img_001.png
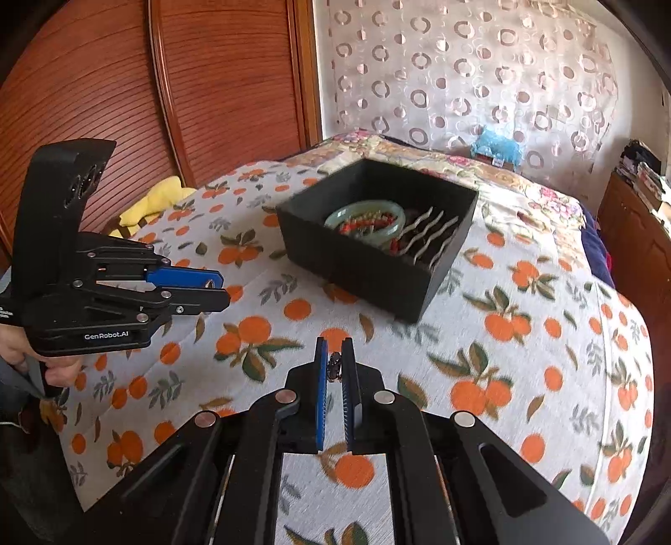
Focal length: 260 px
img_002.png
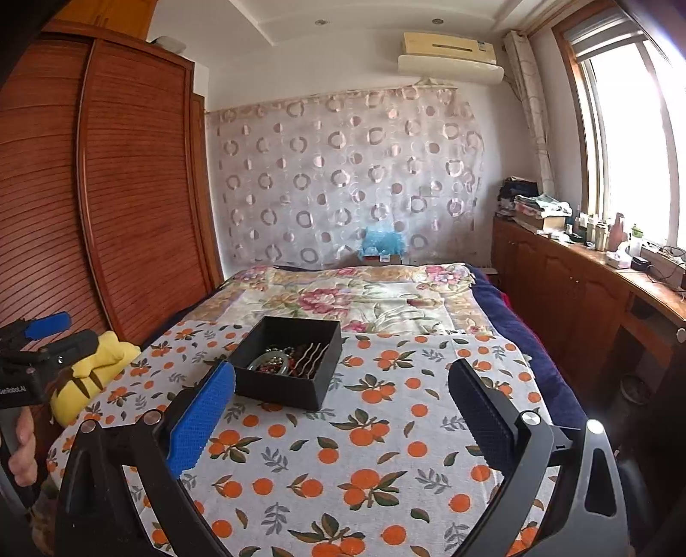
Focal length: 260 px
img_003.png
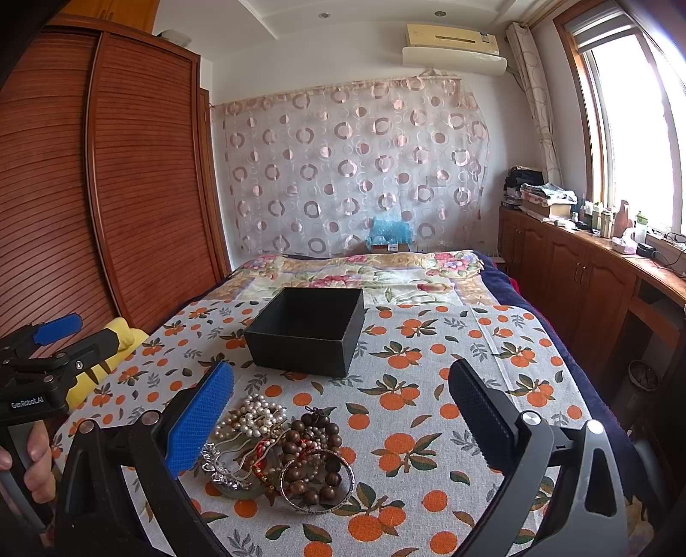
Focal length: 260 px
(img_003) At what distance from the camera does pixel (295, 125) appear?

Roughly 1.847 metres from the viewpoint.

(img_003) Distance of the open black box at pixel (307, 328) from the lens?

Close to 0.403 metres.

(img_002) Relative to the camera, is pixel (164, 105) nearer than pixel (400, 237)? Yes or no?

yes

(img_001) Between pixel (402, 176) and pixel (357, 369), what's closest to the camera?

Pixel (357, 369) is closer.

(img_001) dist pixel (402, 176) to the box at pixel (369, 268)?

~0.127 metres

